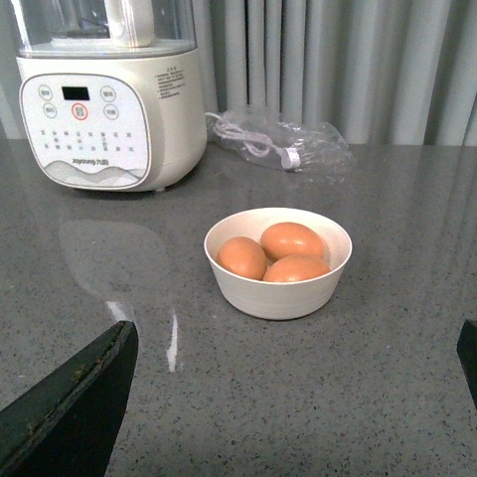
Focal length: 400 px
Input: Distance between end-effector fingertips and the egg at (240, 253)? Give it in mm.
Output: 216
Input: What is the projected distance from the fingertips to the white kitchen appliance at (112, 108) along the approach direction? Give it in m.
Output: 0.370
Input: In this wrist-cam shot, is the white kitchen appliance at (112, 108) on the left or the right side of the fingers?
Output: left
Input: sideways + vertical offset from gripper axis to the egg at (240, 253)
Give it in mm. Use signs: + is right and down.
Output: [-22, 95]
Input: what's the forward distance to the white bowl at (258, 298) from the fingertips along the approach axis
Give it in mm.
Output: 153
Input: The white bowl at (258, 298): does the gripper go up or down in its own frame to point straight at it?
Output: down
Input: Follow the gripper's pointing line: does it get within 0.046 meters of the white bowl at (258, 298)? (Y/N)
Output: N
